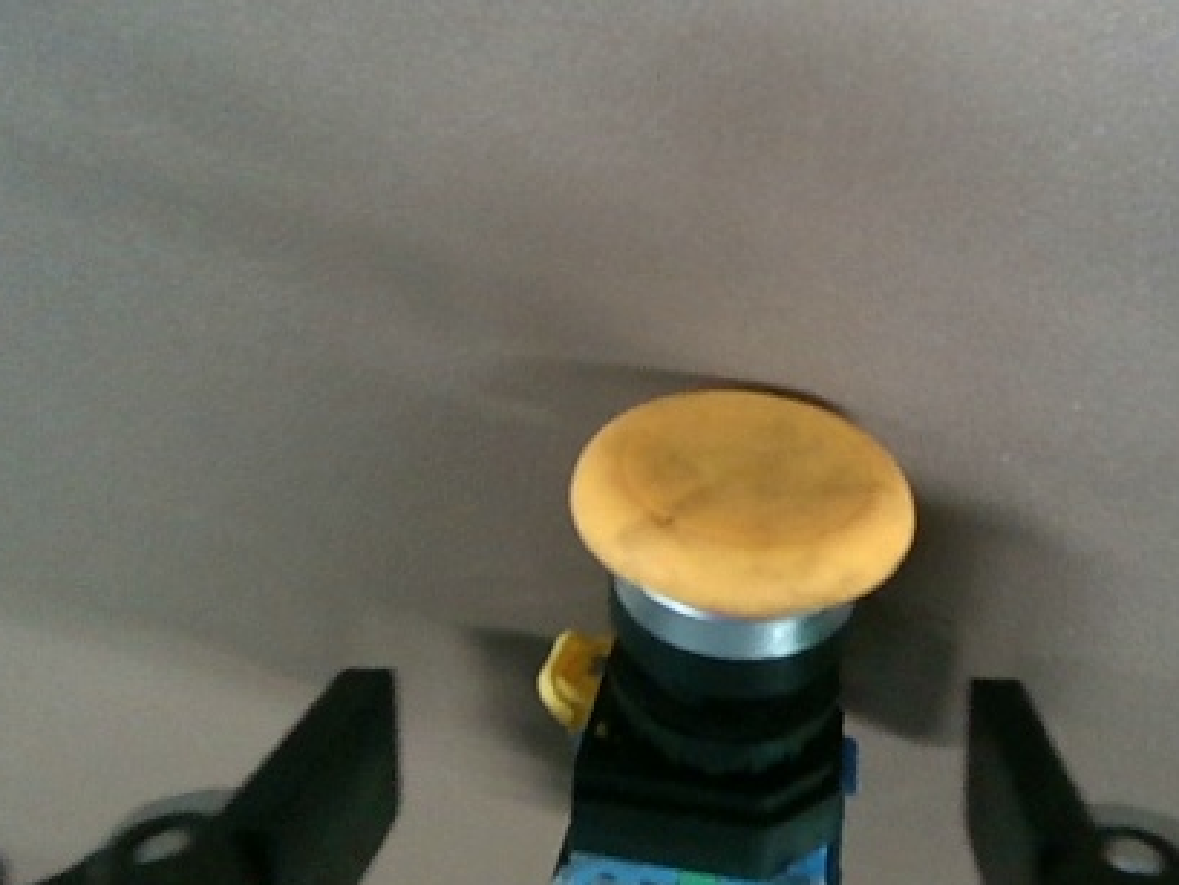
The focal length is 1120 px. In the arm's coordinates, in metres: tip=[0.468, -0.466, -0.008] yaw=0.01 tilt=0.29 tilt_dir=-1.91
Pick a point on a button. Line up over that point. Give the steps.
Button: pixel (745, 500)
Going straight down, the gripper lands at: (682, 754)
Error right in the image ≈ 0.013 m
Error up in the image ≈ 0.056 m
Image right, in the arm's axes = (cos(yaw), sin(yaw)) = (cos(0.01), sin(0.01)) = (1.000, 0.010)
Image up, in the arm's axes = (-sin(yaw), cos(yaw)) = (-0.010, 1.000)
Move = error right × image right + error up × image up = 0.013 × (1.000, 0.010) + 0.056 × (-0.010, 1.000) = (0.012, 0.056) m
New position = tip + move = (0.468, -0.466) + (0.012, 0.056) = (0.480, -0.410) m
Length of the move = √(0.012² + 0.056²) = 0.057 m
Lined up before moving (within 0.02 m)? 0.057 ≥ 0.02, so no
